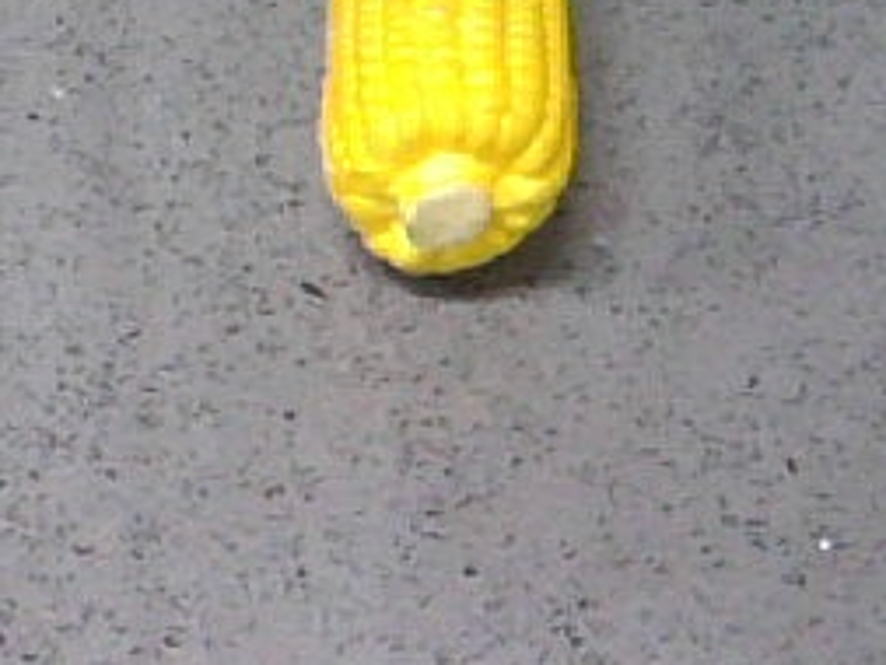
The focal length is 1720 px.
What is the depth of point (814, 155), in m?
0.38
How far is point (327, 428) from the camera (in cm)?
33.0
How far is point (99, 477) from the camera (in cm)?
32.2
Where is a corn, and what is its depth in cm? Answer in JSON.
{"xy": [453, 110], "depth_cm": 31.7}
